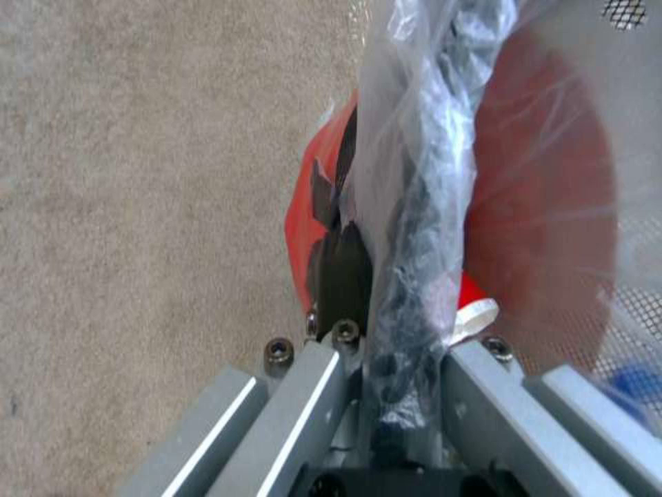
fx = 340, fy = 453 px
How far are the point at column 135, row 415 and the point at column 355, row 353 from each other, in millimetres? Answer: 349mm
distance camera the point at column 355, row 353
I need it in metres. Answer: 0.096m
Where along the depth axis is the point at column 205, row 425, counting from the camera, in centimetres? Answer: 7.2cm
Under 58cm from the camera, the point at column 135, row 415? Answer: Yep
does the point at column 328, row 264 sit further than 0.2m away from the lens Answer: Nope
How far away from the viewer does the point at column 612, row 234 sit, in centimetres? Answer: 19.1cm
